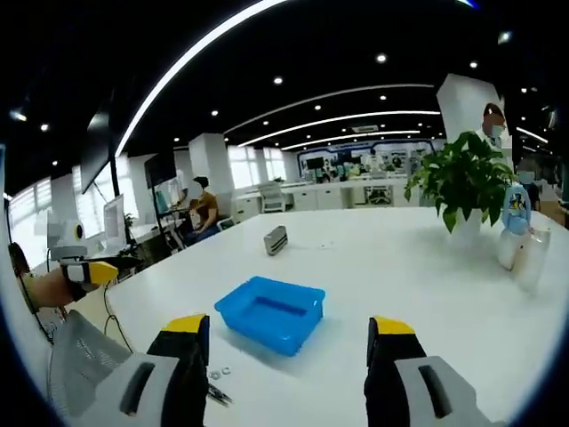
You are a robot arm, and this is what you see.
From the camera, how far is the container at [271, 311]? Roughly is fine. Use a full sentence.
By my estimate, the container at [271, 311] is 0.3 meters from the camera.
What is the distance between the camera and pixel [172, 173]? Roughly is fine. Use a full sentence.
The distance from the camera to pixel [172, 173] is 1.6 meters.
Is pixel [333, 92] farther from the camera than pixel [241, 173], or is it the other way around? Use a full sentence.
When pixel [333, 92] and pixel [241, 173] are compared by camera distance, the farther is pixel [241, 173].
How far into the scene is pixel [320, 144], counting from the camera? Roughly is fine. Use a full sentence.
Looking through the camera, pixel [320, 144] is about 5.4 meters away.
Say the depth of pixel [245, 215]. Roughly is fine. Use a full sentence.
From the lens, pixel [245, 215] is about 3.6 meters away.
What's the depth of pixel [276, 203] in this frame? Roughly is fine. Use a full sentence.
Seen from the camera, pixel [276, 203] lies at a depth of 3.2 meters.
Not the pixel distance, the real one: how far is the container at [271, 311] from pixel [241, 173]? Roughly is fine. Use a full sentence.
From the container at [271, 311] to pixel [241, 173] it is 5.7 meters.
